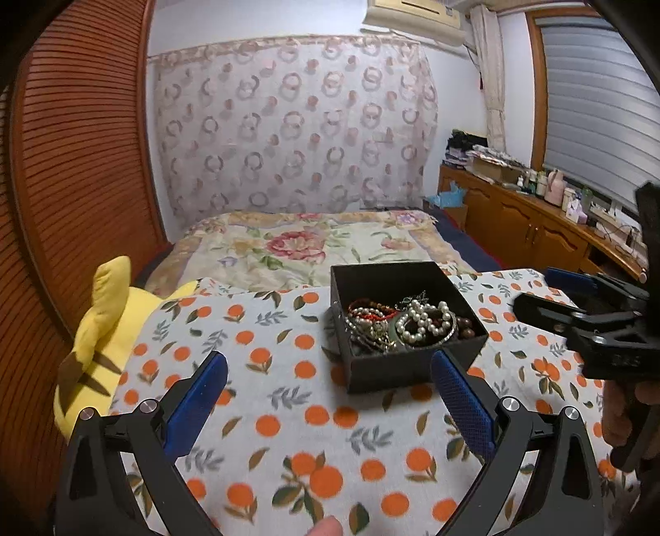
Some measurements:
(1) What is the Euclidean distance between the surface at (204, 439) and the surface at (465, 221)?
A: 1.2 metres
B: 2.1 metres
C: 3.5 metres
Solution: B
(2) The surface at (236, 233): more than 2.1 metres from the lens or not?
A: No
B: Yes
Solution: A
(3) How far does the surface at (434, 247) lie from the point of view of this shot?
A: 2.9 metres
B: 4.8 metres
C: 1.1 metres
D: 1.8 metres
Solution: C
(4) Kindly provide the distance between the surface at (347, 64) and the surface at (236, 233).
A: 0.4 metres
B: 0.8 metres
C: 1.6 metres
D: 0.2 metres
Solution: C
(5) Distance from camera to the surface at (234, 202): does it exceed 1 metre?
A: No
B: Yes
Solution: B
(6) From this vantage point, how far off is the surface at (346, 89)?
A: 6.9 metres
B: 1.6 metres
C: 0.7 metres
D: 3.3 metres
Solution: B
